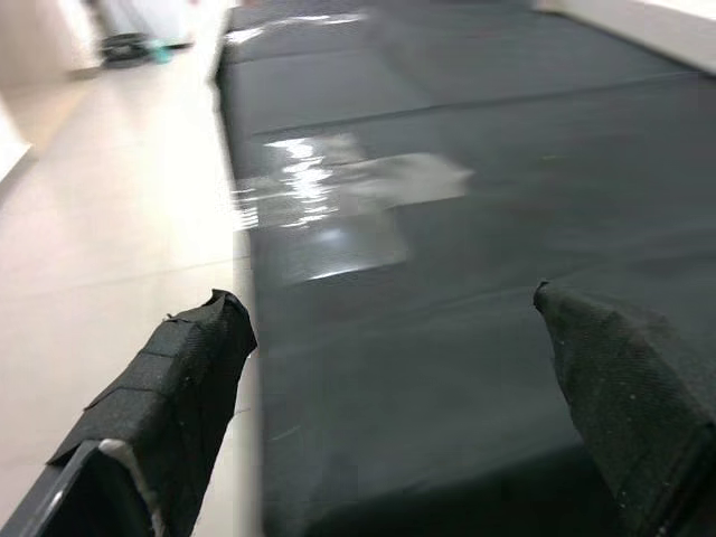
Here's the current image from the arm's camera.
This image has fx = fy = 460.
[request] Which has the larger depth value, pixel (339, 307) or pixel (435, 147)?
[reply] Pixel (435, 147), it's more distant.
[request] From this vantage point, how far off is pixel (347, 104)?
[reply] Roughly 38.0 centimetres.
[request] Please identify which of pixel (270, 77) and pixel (290, 313) is nearest the camera.
[reply] pixel (290, 313)
[request] For pixel (350, 85) and pixel (250, 45), which is farther from the camera?
[reply] Pixel (250, 45) is farther.
[request] Next, the distance between pixel (290, 313) and pixel (339, 307).
[reply] Straight line: 2.1 centimetres.
